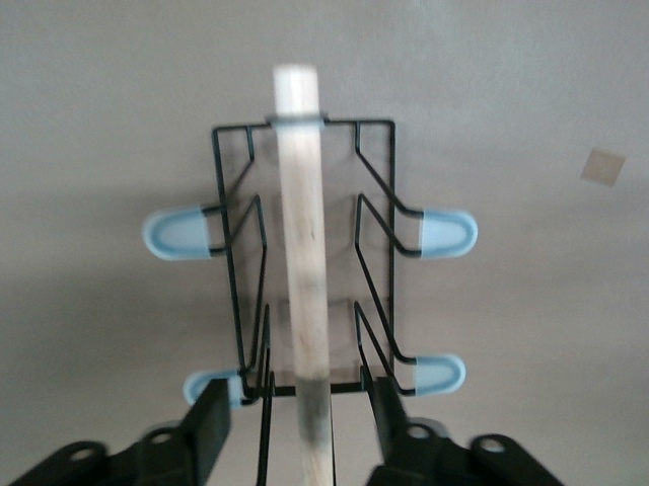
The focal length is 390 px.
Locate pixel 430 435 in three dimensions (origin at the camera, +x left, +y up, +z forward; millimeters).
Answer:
(-29, -54, 112)

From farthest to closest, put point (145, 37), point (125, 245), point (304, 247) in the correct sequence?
point (125, 245) → point (145, 37) → point (304, 247)

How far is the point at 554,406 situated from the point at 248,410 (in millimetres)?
289

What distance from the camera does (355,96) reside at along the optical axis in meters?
0.29

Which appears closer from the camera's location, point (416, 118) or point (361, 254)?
point (416, 118)

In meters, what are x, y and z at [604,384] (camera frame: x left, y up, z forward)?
(-0.261, -0.129, 0.367)

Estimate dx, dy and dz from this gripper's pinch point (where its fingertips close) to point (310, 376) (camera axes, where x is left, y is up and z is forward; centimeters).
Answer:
(-0.3, 0.6, 0.7)

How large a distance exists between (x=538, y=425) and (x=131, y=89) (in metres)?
0.46

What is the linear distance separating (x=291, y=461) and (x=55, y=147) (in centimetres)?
34.0

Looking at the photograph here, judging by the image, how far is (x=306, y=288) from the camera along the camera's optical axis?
0.522 ft

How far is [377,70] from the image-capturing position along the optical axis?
11.09 inches

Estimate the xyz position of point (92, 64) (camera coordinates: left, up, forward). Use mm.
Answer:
(165, 129, 274)

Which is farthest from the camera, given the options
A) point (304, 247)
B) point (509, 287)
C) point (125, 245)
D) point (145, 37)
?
point (509, 287)

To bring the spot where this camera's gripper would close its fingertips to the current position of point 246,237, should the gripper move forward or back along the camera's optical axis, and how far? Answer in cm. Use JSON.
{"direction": "forward", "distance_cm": 14.9}

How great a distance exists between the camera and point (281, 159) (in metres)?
0.15

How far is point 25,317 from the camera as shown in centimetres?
32.7

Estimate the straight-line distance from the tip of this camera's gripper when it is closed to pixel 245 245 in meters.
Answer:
0.17

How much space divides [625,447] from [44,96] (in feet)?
1.96

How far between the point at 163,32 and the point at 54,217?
164mm

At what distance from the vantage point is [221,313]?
13.09 inches

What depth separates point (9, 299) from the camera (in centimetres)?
32.2

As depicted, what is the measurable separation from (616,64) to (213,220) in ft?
1.06

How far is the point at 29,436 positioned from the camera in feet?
1.19

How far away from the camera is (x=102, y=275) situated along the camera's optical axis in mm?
319

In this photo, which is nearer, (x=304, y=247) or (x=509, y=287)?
(x=304, y=247)

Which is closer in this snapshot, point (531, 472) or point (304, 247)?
point (531, 472)

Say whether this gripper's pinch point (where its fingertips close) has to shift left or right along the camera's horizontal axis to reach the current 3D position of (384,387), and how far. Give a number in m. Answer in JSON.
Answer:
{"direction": "right", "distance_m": 0.032}
